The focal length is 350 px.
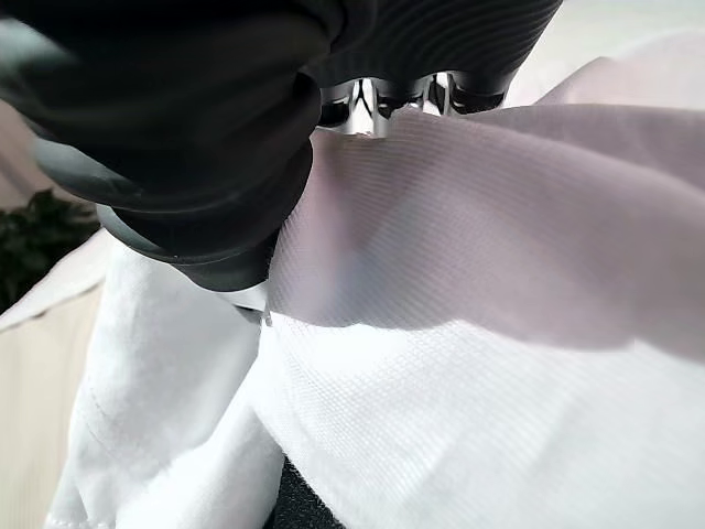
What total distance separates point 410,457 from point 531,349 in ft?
0.120

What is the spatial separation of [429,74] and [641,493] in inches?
3.93

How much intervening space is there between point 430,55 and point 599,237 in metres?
0.057

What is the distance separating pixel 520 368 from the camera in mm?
77

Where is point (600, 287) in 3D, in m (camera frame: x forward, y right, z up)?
(0.079, 0.059, -0.002)

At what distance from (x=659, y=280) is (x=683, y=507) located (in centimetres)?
4.5

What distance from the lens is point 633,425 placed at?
0.227ft

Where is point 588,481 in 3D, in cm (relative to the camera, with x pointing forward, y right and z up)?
(7.0, 5.0, -4.1)

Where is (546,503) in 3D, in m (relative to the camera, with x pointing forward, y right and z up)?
(0.072, 0.043, -0.047)

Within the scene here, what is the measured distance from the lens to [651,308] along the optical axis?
7.6cm

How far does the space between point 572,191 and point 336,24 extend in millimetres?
63

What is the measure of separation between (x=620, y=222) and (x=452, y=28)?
5.7cm

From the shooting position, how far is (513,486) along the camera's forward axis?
7.4 centimetres

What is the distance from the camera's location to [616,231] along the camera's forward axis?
0.260ft

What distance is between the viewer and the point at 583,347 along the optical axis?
0.250ft

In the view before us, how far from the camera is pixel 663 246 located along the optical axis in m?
0.076

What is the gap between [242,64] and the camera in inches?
1.84

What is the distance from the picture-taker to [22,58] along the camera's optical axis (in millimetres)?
39
